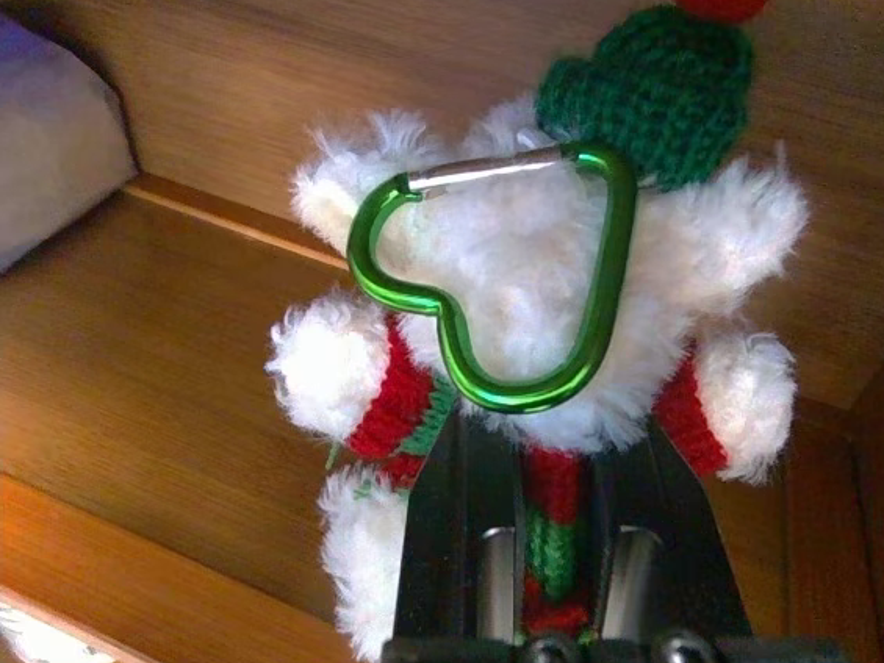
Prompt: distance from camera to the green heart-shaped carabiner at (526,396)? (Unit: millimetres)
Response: 76 mm

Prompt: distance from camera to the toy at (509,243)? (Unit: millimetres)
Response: 80 mm

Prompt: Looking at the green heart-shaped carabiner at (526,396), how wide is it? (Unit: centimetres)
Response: 3.2 cm

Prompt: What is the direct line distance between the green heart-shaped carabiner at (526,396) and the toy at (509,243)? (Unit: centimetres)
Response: 2.0 cm

